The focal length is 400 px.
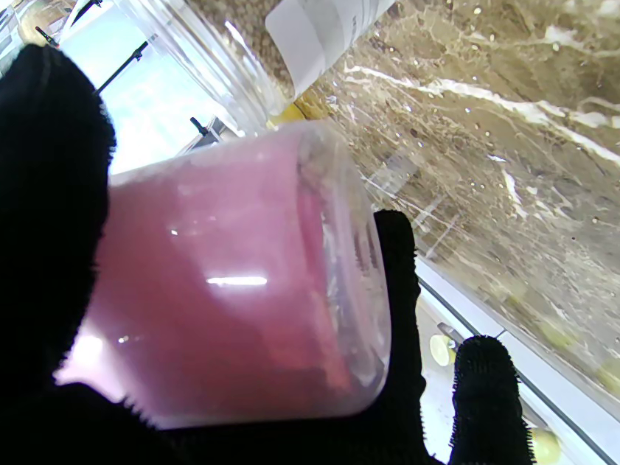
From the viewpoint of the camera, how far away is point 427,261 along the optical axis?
1.794 ft

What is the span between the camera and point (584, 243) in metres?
0.222

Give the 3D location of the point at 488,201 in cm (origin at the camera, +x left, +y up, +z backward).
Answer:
(-11.1, 1.9, -27.2)

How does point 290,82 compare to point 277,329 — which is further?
point 290,82

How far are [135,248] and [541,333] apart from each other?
0.427 metres

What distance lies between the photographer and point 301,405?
0.083 metres

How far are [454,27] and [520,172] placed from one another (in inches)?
3.29

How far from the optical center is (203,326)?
0.255 ft

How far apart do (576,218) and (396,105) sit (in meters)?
0.115

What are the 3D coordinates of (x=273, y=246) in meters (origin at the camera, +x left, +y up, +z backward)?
(0.007, -0.003, -0.073)

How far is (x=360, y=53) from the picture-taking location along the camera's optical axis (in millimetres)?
247

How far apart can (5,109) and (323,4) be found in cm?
9.2

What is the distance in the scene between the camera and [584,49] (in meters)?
0.132

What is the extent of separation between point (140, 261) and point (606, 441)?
645 mm

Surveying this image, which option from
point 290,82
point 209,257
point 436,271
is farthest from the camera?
point 436,271

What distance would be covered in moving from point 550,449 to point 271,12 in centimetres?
62.2

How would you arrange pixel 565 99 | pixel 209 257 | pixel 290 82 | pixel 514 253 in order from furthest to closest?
pixel 514 253 > pixel 565 99 > pixel 290 82 > pixel 209 257

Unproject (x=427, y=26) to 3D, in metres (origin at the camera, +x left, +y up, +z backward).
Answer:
(-0.049, 0.087, -0.181)

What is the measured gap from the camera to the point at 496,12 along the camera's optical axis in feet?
0.481

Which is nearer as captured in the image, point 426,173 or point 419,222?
point 426,173

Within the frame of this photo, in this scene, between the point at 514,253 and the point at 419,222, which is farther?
the point at 419,222

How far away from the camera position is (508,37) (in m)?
0.152

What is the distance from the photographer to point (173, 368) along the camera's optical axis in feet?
0.266
